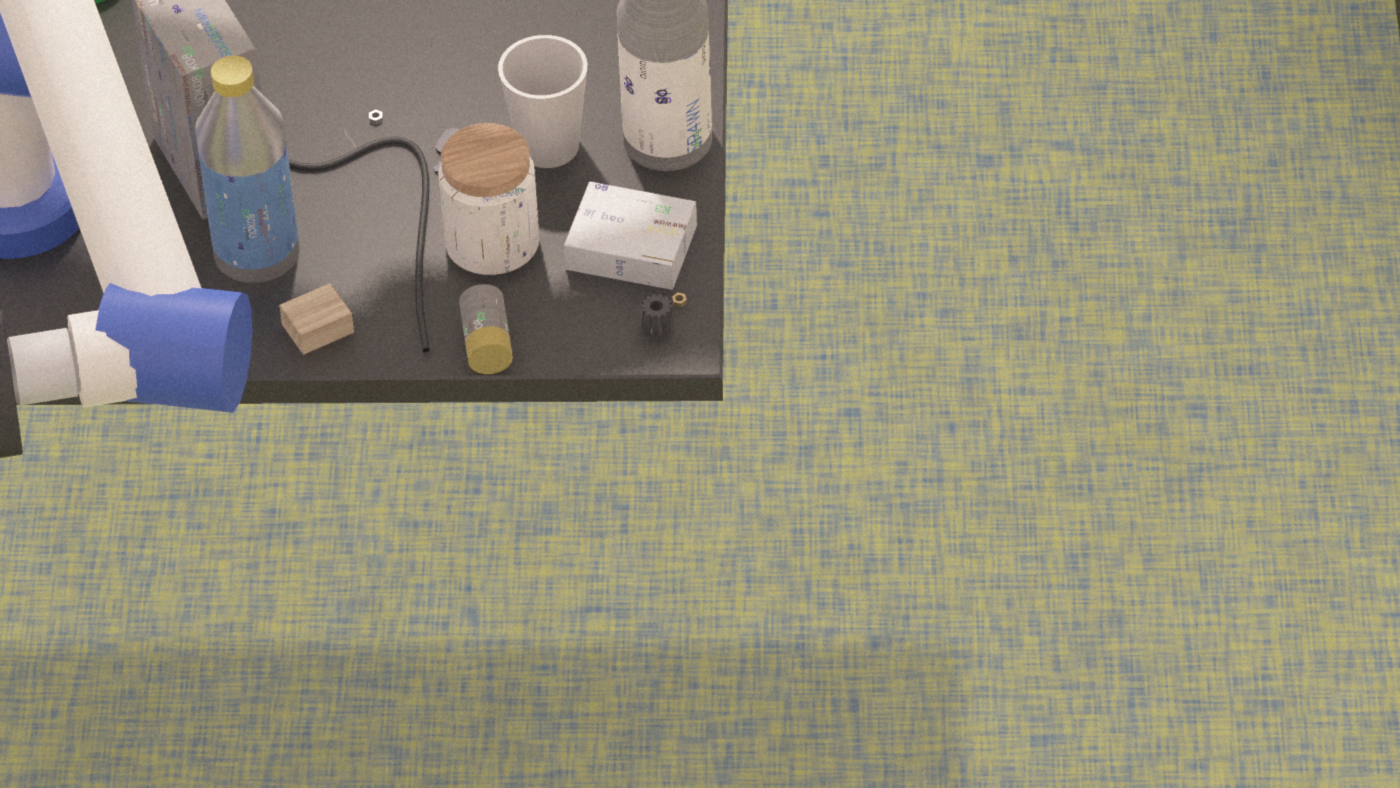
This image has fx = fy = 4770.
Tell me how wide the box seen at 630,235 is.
0.09m
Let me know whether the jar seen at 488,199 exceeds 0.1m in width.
no
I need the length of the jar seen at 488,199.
0.12m
